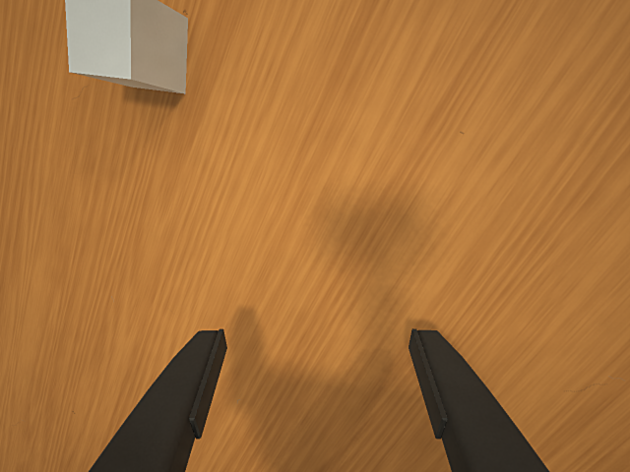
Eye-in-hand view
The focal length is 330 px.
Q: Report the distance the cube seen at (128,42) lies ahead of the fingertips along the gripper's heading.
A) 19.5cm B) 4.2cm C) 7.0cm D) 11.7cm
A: B)
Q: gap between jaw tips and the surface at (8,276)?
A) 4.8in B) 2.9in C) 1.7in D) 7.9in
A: D)
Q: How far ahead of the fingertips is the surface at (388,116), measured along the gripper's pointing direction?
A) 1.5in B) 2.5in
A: A)
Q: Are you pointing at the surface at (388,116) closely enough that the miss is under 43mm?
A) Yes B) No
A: B)
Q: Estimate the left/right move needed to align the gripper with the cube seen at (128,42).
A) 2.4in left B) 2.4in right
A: A)
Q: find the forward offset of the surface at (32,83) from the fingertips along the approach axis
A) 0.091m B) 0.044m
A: A)
